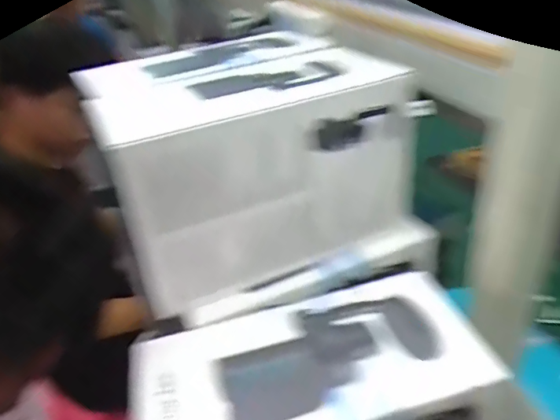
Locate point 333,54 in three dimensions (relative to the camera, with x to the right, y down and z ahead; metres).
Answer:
(0.048, -0.141, 0.444)

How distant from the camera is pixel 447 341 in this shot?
1.114ft

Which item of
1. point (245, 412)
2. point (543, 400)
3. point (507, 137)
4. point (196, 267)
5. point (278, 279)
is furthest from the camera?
point (543, 400)

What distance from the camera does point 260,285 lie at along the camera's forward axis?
0.407 meters

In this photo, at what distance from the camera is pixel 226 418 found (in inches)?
11.87

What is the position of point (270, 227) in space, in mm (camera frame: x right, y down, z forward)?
(-7, 14, 386)

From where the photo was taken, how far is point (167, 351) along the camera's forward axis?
1.182 feet

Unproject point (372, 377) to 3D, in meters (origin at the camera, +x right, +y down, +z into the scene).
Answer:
(0.061, 0.111, 0.320)

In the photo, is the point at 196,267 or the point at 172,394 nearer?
the point at 172,394

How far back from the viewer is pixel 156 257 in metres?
0.350

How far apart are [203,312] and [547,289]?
876 millimetres

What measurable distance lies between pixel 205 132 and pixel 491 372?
0.244 meters

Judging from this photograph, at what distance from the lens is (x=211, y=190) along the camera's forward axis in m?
0.345

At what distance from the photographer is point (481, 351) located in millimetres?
328

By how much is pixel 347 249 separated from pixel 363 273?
0.089 ft

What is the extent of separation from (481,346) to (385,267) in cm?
12.1

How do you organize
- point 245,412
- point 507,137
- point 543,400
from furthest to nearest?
point 543,400
point 507,137
point 245,412

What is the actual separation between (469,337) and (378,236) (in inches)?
4.68

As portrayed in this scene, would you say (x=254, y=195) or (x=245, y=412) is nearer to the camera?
(x=245, y=412)

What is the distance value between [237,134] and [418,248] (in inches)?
8.20

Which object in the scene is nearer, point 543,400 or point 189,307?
point 189,307

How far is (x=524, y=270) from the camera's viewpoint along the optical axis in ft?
1.185

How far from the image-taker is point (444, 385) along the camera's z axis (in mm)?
310
